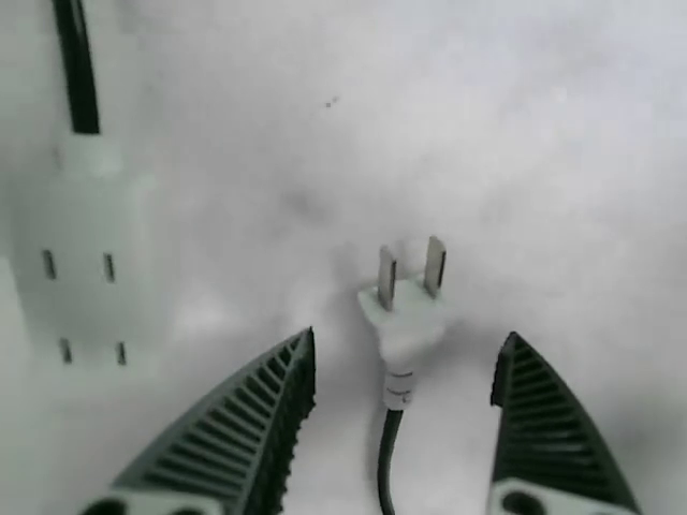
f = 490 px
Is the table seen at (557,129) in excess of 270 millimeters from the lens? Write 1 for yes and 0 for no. 0
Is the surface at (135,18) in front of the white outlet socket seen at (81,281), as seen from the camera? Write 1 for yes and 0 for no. 1
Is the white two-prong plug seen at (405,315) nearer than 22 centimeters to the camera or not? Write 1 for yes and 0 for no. 1
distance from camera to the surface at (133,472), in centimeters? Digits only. 8.3
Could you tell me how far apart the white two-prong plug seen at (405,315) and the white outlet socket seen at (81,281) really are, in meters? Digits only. 0.093
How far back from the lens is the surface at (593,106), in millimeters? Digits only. 135
